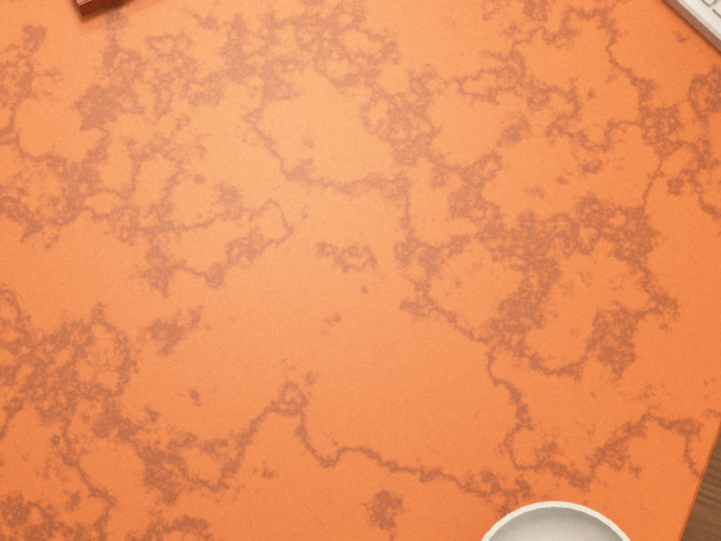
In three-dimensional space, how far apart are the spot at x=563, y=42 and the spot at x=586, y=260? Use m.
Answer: 0.139 meters
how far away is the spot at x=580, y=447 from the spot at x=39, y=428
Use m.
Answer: 0.304 meters
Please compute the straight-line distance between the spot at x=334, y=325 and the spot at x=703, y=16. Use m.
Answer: 0.293 meters
